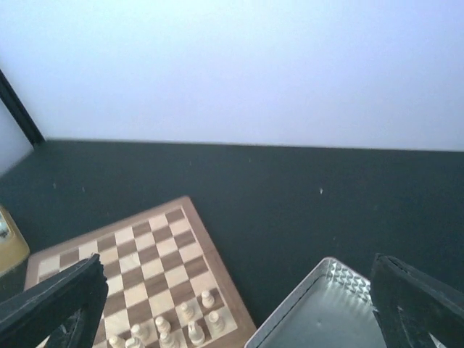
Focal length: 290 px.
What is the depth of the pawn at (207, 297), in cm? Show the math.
Actual size ≈ 2.4 cm
Endpoints: (206, 290), (209, 308)
Size in the image = √((209 - 206)² + (308 - 290)²) = 18 px
Distance = focal length × actual size / size in the image = 290 × 2.4 / 18 = 38.7 cm
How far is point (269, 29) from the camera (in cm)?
54.4
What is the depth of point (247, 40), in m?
0.57
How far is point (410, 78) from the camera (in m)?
0.55
